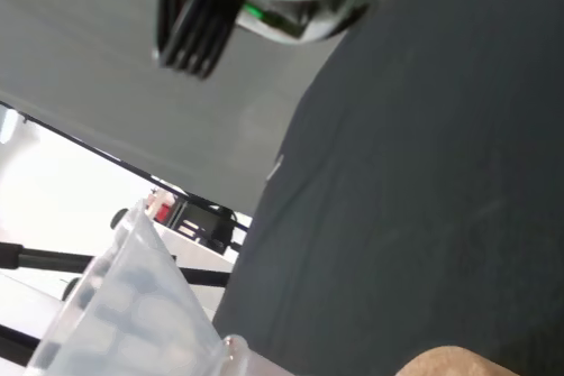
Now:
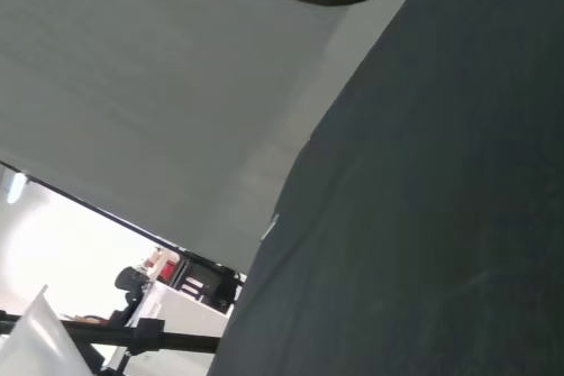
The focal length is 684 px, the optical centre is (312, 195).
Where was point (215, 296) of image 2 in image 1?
[211, 238]
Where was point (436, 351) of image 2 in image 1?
[450, 272]
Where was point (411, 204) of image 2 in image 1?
[423, 144]
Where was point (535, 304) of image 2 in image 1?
[543, 228]
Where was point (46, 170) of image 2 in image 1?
[44, 109]
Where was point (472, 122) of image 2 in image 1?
[484, 67]
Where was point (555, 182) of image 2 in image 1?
out of view
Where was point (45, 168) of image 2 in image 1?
[42, 108]
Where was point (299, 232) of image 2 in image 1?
[307, 172]
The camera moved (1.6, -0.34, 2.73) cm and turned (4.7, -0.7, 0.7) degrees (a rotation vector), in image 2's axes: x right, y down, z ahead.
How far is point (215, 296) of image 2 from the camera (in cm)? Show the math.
Match in image 1: (211, 238)
Lens distortion: small
With the camera's turn undone = (211, 238) rotated by (-4.7, 0.7, -0.7) degrees = (220, 296)
Disparity in x = 220 - 215 = 5 px, too small to triangulate
Depth ≈ 346.3 cm
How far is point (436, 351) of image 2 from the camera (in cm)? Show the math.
Match in image 1: (450, 272)
Lens distortion: small
With the camera's turn undone = (450, 272) rotated by (-4.7, 0.7, -0.7) degrees = (462, 328)
Disparity in x = 462 - 436 = 26 px
Pixels from centre = 462 - 312 = 150 px
Depth = (focal length * move right - pixels from centre * move ahead) / disparity = (684 * 1.6 - 150 * 2.73) / 26 = (1094.4 - 409.5) / 26 = 684.9 / 26 = 26.3 cm
